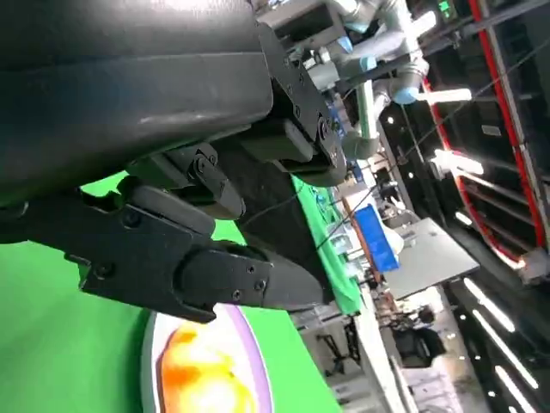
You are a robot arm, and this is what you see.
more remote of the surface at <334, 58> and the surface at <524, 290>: surface at <524, 290>
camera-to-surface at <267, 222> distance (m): 1.04
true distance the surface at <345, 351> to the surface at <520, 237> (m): 3.22
